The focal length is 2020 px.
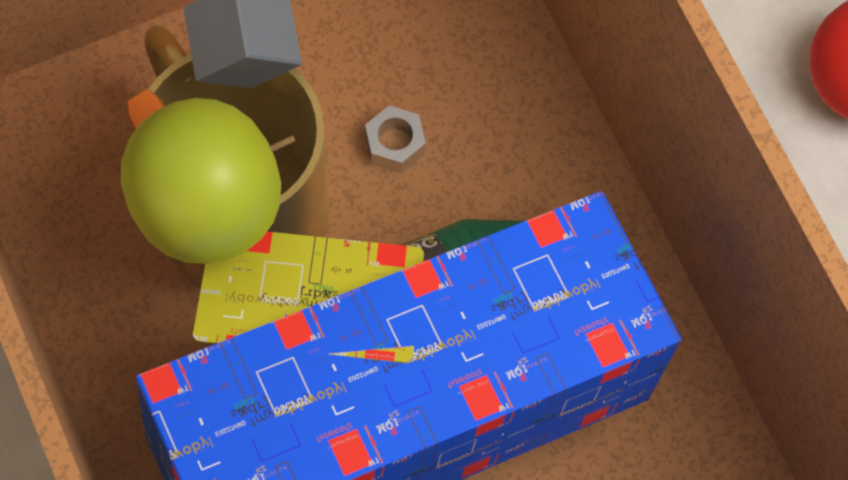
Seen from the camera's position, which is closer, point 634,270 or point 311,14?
point 634,270

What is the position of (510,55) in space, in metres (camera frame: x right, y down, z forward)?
(0.042, -0.089, 0.973)

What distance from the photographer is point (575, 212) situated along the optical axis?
0.818m

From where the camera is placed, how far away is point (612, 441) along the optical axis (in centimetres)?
90.7

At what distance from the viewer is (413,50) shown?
972mm

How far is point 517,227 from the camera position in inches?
32.01

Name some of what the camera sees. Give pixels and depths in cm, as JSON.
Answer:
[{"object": "nut", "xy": [400, 123], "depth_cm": 95.1}, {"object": "cube", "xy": [241, 40], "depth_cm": 81.7}]

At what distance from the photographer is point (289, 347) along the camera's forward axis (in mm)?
785

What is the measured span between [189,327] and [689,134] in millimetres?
245

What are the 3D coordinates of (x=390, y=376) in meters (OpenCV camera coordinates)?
(-0.013, 0.053, 0.784)

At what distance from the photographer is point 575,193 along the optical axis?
949 mm

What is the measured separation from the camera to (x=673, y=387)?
917 millimetres

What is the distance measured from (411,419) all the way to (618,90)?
0.724ft

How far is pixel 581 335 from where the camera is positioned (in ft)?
2.613

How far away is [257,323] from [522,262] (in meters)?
0.108

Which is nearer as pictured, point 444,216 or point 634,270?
point 634,270

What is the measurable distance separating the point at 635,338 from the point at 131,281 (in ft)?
0.836
